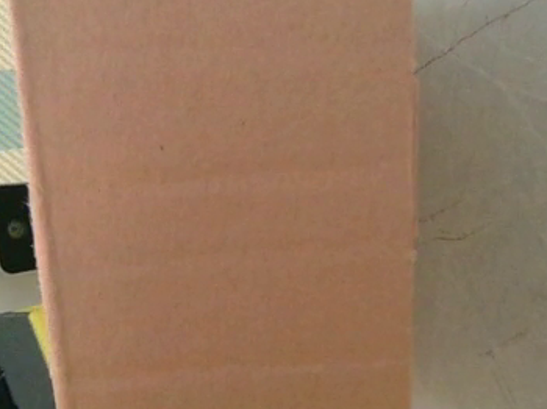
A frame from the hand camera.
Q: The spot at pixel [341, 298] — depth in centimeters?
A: Depth: 7 centimetres.
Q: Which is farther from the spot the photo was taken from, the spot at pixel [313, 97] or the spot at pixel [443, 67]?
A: It would be the spot at pixel [443, 67].
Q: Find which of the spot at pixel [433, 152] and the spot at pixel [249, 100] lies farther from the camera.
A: I think the spot at pixel [433, 152].
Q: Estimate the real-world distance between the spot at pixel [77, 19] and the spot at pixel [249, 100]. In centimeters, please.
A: Straight line: 2 centimetres.
